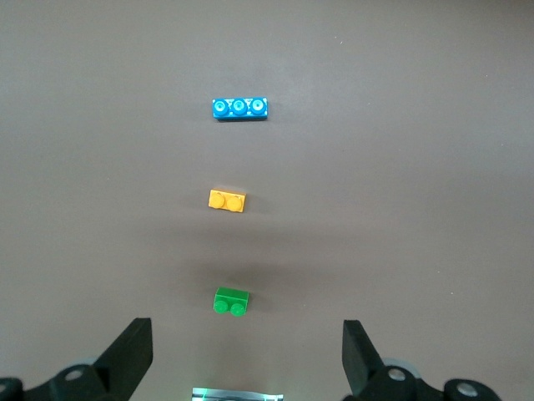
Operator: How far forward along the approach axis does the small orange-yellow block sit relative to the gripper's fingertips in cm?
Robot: 41.5 cm.
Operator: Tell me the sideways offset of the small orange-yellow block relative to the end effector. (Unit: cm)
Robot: Left: 7.6 cm.
